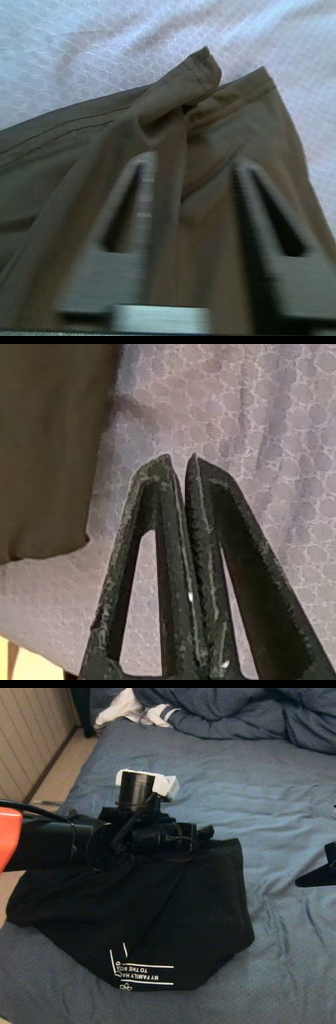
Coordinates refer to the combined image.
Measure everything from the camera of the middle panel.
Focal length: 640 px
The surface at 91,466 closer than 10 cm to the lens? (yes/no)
no
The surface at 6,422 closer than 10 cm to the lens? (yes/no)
no
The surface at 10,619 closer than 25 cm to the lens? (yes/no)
no
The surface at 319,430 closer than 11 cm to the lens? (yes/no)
no
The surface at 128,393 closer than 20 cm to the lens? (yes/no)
no
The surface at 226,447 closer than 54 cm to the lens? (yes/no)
yes
